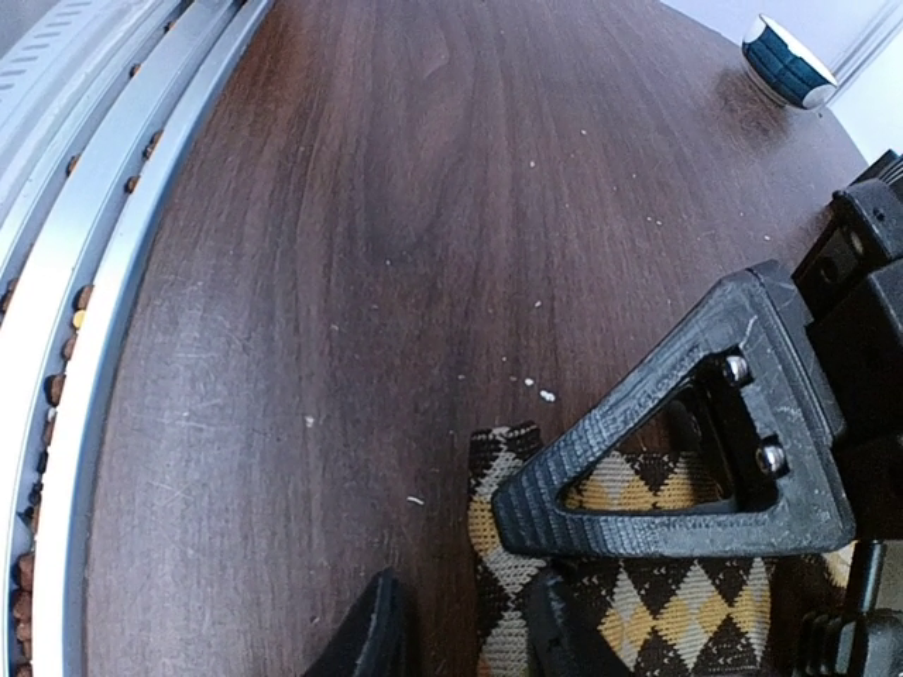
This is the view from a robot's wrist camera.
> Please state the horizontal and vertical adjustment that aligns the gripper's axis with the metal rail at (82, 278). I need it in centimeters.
Left by 11.5 cm, up by 5.8 cm.
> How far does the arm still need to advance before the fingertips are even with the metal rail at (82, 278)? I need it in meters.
0.047 m.
